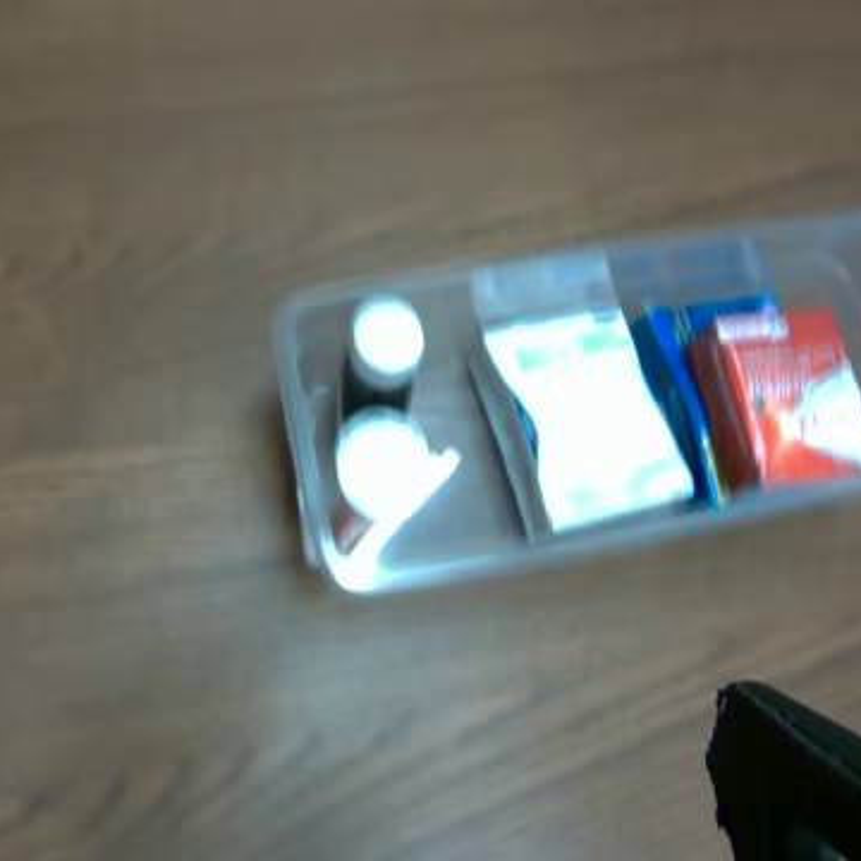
Check whether the container @ column 838, row 261 sits less than 6.8 inches away from the jaw tips.
Options: No | Yes
Answer: No
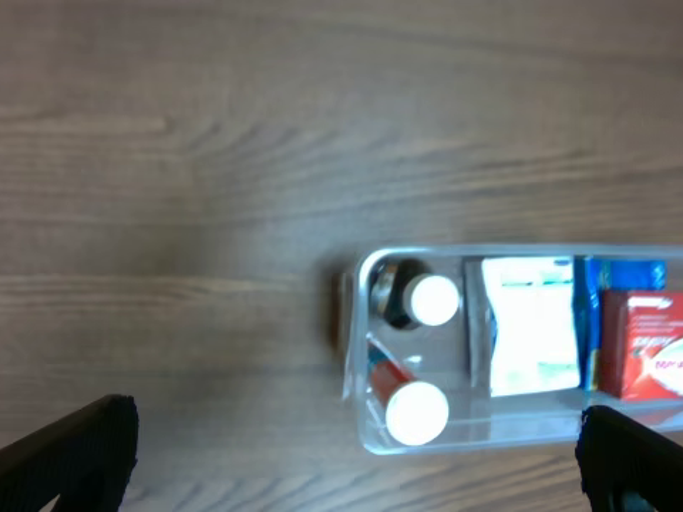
Check whether the container @ column 501, row 421 sits less than 20 inches away from the jaw tips.
Options: No | Yes
Answer: Yes
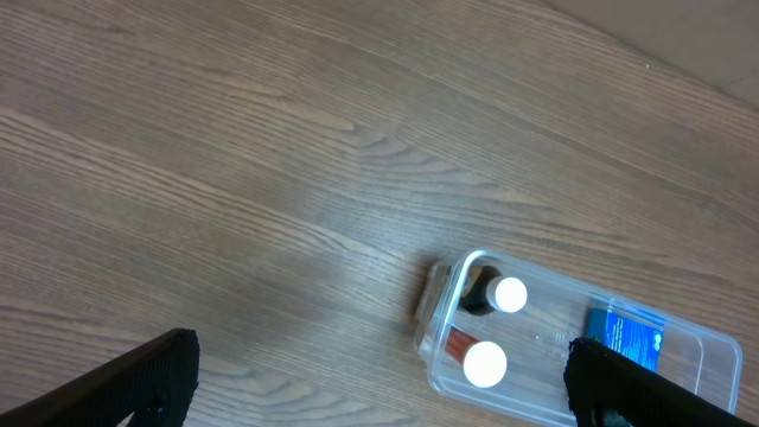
Check whether the container @ column 534, row 332 sits less than 30 inches away from the jaw tips.
Options: Yes | No
Answer: Yes
